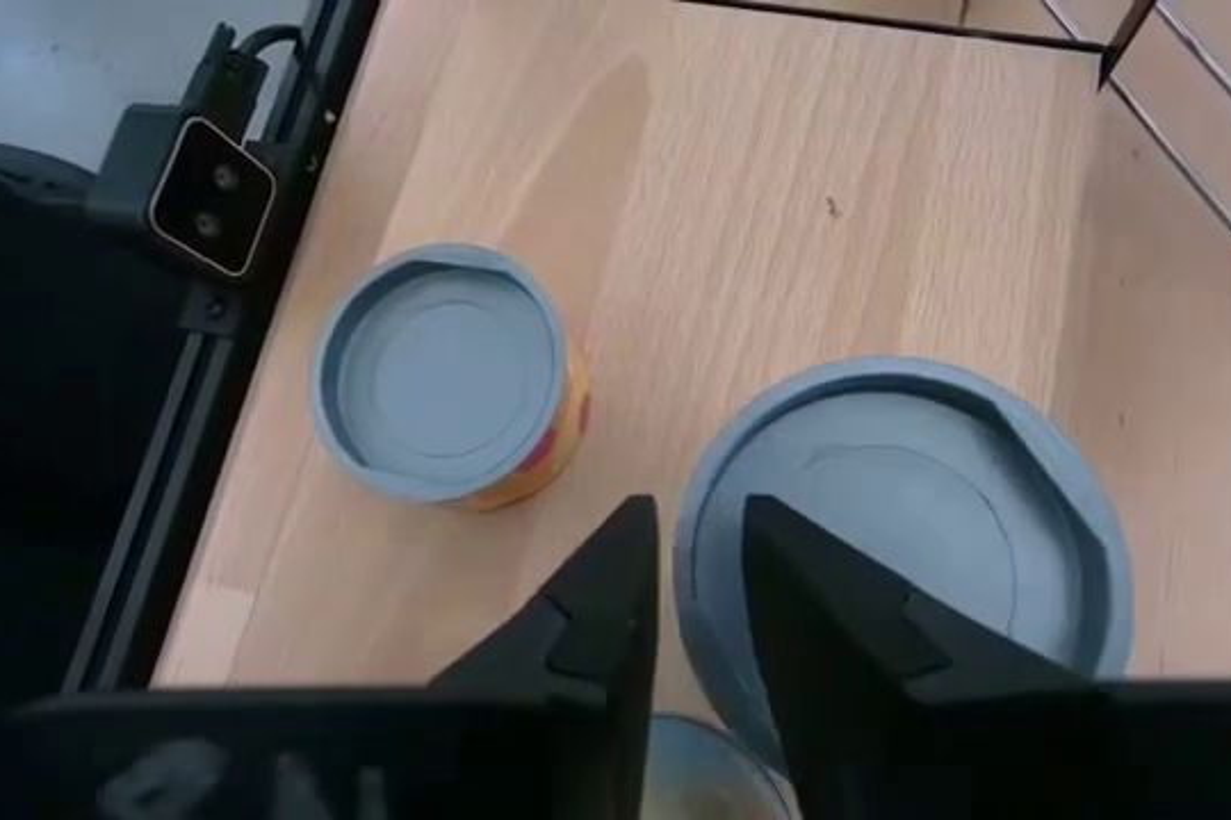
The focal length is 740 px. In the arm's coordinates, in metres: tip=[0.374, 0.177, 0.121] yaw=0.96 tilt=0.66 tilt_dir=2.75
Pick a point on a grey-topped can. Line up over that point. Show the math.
Grey-topped can: at (897, 547)
Going straight down, the gripper lands at: (713, 536)
Gap right in the picture ≈ 0.026 m
Gap up in the picture ≈ -0.001 m
Picture right, in the arm's axes = (cos(yaw), sin(yaw)) = (cos(0.96), sin(0.96)) = (0.574, 0.819)
Picture up, in the arm's axes = (-sin(yaw), cos(yaw)) = (-0.819, 0.574)
Move = gap right × picture right + gap up × picture up = 0.026 × (0.574, 0.819) + (-0.001) × (-0.819, 0.574) = (0.016, 0.021) m
Goal = tip + move = (0.374, 0.177) + (0.016, 0.021) = (0.390, 0.198) m
Length of the move = √(0.016² + 0.021²) = 0.026 m
Lined up before moving (within 0.02 m)? 0.026 ≥ 0.02, so no
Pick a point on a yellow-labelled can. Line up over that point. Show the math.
Yellow-labelled can: at (450, 376)
Going straight down, the gripper lands at: (713, 536)
Gap right in the picture ≈ -0.069 m
Gap up in the picture ≈ 0.047 m
Picture right, in the arm's axes = (cos(yaw), sin(yaw)) = (cos(0.96), sin(0.96)) = (0.574, 0.819)
Picture up, in the arm's axes = (-sin(yaw), cos(yaw)) = (-0.819, 0.574)
Move = gap right × picture right + gap up × picture up = -0.069 × (0.574, 0.819) + 0.047 × (-0.819, 0.574) = (-0.078, -0.030) m
Goal = tip + move = (0.374, 0.177) + (-0.078, -0.030) = (0.296, 0.147) m
Length of the move = √((-0.078)² + (-0.030)²) = 0.084 m
Lined up before moving (within 0.02 m)? 0.084 ≥ 0.02, so no
